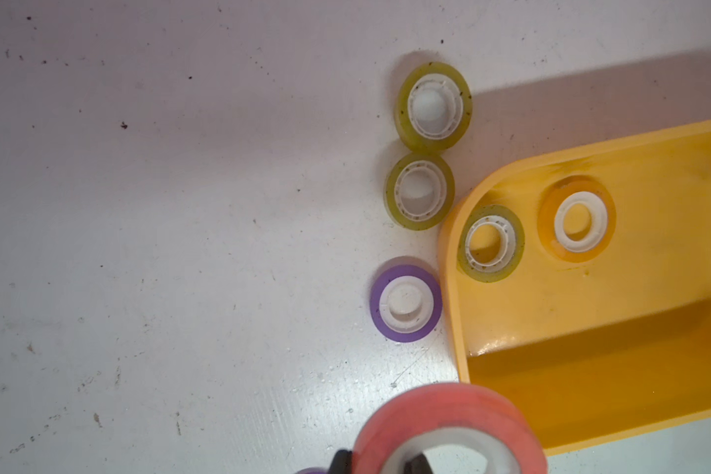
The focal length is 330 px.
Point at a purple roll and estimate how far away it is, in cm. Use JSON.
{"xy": [405, 291], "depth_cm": 24.2}
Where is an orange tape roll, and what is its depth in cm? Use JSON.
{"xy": [441, 414], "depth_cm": 9.1}
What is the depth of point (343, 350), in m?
0.247
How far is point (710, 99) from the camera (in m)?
0.237
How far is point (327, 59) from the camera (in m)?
0.212
